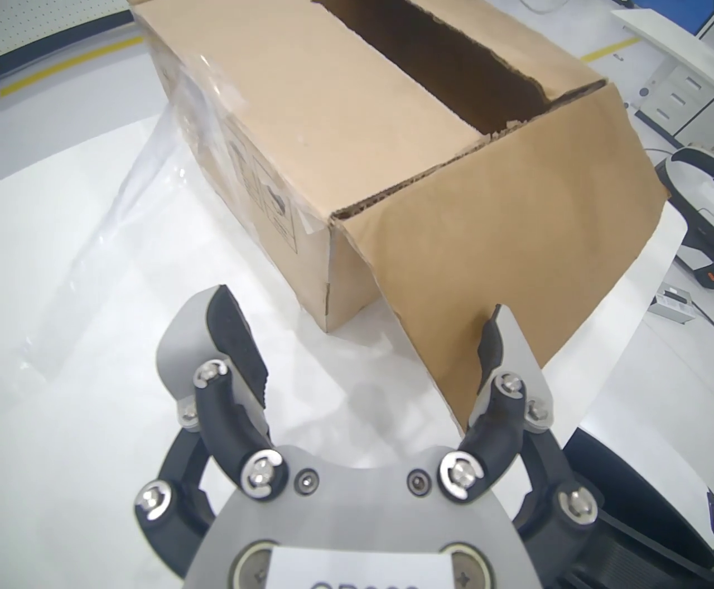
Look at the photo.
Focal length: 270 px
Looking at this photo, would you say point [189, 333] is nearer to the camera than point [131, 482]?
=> yes
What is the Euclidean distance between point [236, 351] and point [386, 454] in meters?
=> 0.180 m
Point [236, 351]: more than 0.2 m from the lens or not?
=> no
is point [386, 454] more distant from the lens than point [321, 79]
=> yes
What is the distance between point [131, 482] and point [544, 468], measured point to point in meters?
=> 0.272 m
